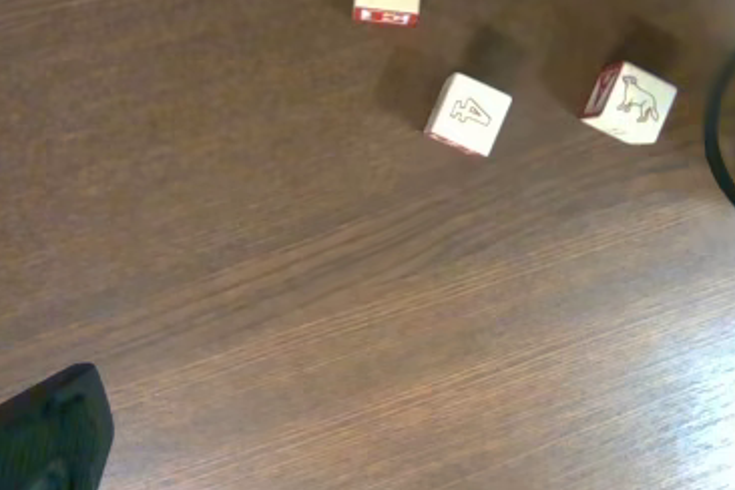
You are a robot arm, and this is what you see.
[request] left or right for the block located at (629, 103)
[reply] Right
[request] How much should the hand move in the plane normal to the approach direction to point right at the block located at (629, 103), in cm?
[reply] Right 9.4 cm, down 3.9 cm
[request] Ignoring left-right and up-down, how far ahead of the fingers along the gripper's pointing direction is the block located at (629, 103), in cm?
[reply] 22.4 cm
